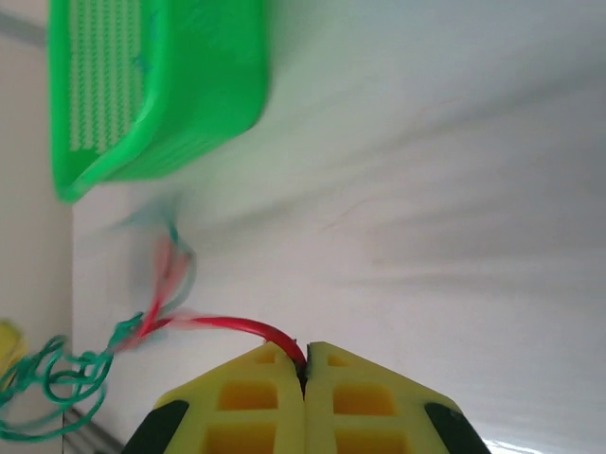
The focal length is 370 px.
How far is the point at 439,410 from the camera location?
6.1 centimetres

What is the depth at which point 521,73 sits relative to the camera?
154 mm

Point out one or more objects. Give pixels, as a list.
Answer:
- red cable (238,326)

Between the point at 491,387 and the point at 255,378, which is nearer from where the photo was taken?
the point at 255,378

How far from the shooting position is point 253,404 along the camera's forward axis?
0.073 metres

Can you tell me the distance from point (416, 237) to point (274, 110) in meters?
0.146

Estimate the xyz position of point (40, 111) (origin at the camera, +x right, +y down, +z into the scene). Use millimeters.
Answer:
(-512, -228, 723)

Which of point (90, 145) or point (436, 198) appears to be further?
point (90, 145)

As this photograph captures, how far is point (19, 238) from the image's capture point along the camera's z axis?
668 millimetres

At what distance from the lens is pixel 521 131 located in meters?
0.153

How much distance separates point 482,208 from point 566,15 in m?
0.080

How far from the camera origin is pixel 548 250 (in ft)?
0.474

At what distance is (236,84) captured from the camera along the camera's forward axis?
249 millimetres

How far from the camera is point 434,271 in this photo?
0.586 ft

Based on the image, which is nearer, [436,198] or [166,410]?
[166,410]

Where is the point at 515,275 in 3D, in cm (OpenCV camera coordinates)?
(8.9, 2.0, 15.3)

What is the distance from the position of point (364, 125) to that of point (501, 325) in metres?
0.124

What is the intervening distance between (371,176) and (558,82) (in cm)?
9.2
